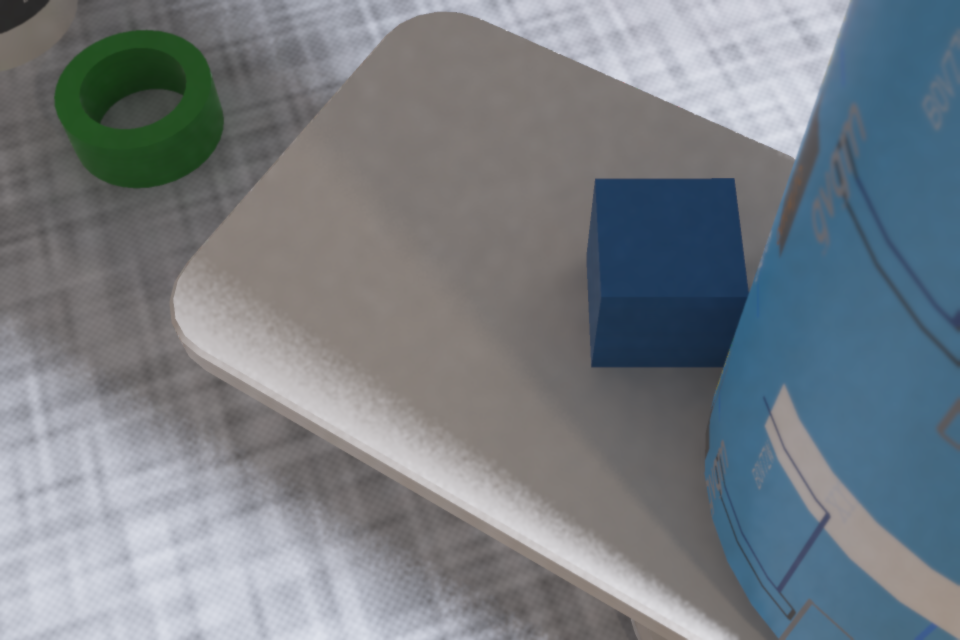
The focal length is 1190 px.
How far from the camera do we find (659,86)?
14.91 inches

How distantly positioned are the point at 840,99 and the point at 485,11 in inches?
11.33

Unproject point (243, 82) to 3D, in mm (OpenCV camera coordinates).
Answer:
(-76, -77, 382)

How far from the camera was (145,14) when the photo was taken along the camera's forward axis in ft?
1.306

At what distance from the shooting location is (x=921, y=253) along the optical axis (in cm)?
10.9

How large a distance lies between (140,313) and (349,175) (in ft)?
0.399

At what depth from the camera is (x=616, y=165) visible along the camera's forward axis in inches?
9.60

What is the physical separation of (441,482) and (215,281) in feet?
0.202

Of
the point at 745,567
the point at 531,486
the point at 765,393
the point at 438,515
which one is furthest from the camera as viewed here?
the point at 438,515

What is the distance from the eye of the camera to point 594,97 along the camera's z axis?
25.3 centimetres

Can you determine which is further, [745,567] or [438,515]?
[438,515]

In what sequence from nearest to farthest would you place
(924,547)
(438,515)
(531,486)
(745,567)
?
1. (924,547)
2. (745,567)
3. (531,486)
4. (438,515)

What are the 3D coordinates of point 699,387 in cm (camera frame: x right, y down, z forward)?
(4.0, 1.2, 21.8)

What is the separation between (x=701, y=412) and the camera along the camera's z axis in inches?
8.48

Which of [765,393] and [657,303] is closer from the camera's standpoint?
[765,393]

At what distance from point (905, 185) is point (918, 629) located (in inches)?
2.75

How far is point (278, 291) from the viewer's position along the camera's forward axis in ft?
0.754

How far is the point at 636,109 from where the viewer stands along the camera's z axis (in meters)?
0.251

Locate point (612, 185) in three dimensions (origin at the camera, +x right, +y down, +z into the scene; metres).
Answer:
(0.023, -0.024, 0.210)

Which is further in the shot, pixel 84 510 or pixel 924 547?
pixel 84 510

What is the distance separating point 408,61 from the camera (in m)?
0.259

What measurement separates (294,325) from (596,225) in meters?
0.061
